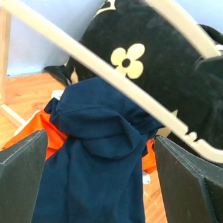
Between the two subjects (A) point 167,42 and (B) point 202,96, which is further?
(A) point 167,42

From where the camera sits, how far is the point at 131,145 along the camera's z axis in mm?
369

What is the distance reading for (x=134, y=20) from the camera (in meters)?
0.656

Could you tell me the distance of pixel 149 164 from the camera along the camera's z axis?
44.5 cm

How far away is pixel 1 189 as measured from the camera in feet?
0.270

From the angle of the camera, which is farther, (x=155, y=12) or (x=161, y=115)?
(x=155, y=12)

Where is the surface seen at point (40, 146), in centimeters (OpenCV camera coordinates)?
(-4.0, 2.0, 13.3)

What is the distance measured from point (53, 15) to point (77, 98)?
0.464m

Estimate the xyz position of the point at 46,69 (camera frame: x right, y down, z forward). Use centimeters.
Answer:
(-23.3, -15.2, 83.8)

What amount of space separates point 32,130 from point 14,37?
0.432 m

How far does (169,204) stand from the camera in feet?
0.386

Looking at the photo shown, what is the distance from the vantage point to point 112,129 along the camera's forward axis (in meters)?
0.374

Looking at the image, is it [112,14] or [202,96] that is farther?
[112,14]

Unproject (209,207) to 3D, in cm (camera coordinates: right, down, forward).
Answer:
(3.1, 3.0, 7.5)

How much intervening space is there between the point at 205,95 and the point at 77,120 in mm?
315

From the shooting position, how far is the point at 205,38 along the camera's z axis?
24.3 cm

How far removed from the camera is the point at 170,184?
116mm

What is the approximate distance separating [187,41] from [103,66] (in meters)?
0.388

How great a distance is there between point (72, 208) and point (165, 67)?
389mm

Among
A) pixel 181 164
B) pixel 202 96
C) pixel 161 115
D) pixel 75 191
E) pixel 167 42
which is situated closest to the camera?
pixel 181 164

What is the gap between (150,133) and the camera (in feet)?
1.401

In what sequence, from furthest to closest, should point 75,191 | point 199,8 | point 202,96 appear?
point 199,8 > point 202,96 > point 75,191

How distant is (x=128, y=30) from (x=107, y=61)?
0.335 ft
